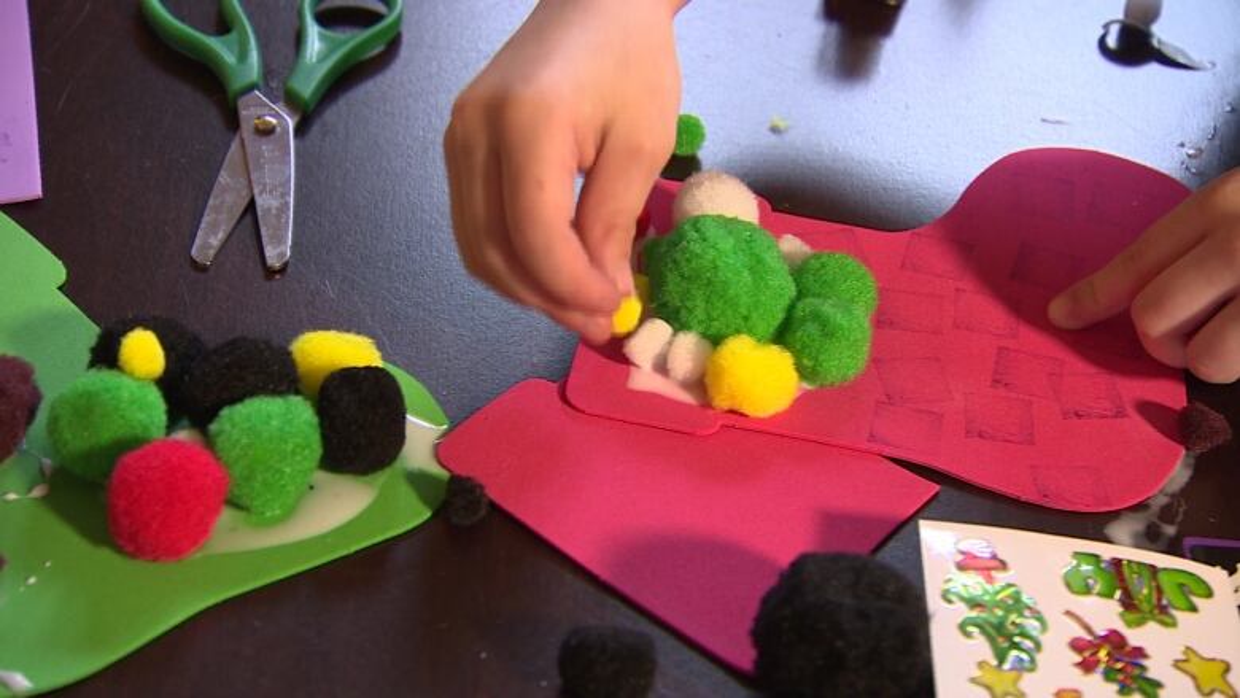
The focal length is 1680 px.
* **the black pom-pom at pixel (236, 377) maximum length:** 4 cm.
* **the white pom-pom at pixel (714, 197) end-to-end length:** 3 cm.
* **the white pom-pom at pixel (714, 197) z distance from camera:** 59 cm.
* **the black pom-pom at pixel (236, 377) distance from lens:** 52 cm.
